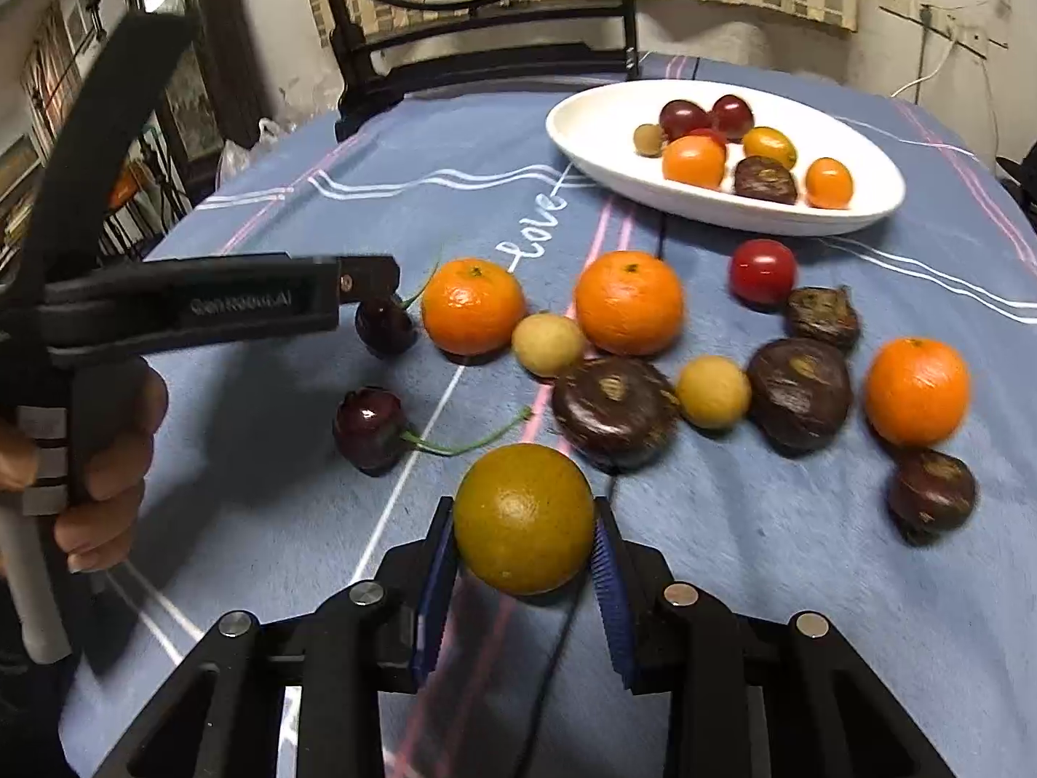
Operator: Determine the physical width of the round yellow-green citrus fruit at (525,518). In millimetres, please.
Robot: Close to 35mm.
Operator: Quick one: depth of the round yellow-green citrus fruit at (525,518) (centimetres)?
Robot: 9.9cm, roughly.
